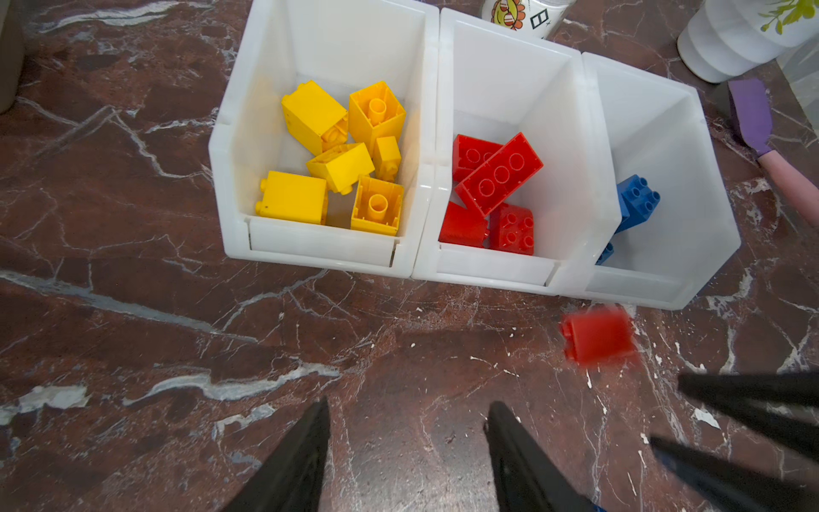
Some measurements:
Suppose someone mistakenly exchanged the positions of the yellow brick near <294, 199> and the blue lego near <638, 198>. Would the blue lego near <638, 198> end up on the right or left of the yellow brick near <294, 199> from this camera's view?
left
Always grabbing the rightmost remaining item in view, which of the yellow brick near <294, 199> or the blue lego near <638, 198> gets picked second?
the yellow brick
